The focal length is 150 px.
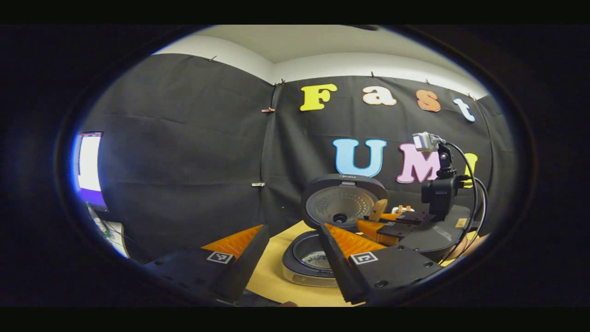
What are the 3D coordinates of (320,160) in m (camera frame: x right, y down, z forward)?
(0.175, -0.063, 1.022)

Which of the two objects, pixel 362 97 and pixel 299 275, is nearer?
pixel 299 275

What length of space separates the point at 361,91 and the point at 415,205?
97.5cm

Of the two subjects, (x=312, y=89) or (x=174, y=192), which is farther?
(x=312, y=89)

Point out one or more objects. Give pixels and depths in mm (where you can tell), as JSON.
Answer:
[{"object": "wooden spoon", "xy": [379, 210]}, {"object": "black rice cooker", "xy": [308, 258], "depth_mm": 415}]

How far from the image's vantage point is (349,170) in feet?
3.047

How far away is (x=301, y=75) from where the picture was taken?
1161 mm

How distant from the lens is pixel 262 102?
1094 millimetres

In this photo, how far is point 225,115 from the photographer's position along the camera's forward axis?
0.861 metres

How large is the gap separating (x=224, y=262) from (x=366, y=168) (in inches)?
37.67

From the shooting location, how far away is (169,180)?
0.606 metres

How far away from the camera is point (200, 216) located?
0.770m

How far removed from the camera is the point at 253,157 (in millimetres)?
1099

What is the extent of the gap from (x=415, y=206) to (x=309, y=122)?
1025mm

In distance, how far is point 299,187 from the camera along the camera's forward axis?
113.7 centimetres

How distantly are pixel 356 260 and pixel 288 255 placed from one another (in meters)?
0.366

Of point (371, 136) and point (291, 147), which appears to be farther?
point (291, 147)

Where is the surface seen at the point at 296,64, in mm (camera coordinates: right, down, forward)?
(10, -1240, 1186)
